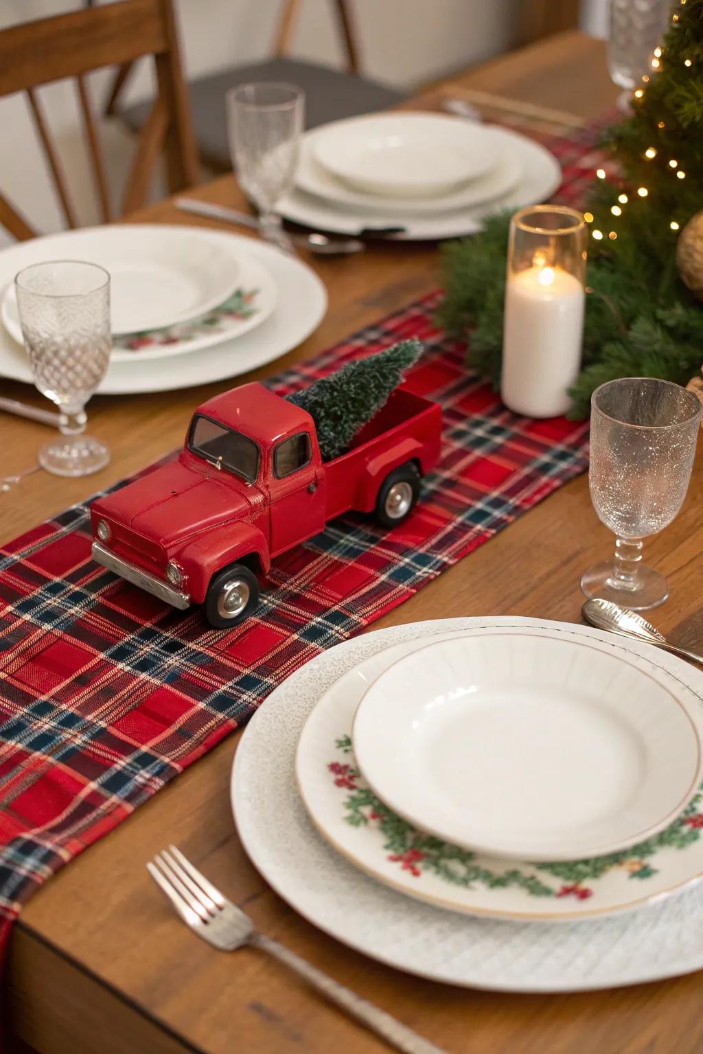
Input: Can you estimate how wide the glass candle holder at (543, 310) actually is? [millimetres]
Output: About 63 millimetres
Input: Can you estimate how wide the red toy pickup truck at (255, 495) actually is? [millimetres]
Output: About 120 millimetres
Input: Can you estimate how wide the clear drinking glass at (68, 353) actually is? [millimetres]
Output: About 61 millimetres
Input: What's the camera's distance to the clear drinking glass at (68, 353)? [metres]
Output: About 1.384 metres
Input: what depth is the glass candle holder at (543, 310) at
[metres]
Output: About 1.455 metres
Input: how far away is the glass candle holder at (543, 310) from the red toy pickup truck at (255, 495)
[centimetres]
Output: About 31.5 centimetres
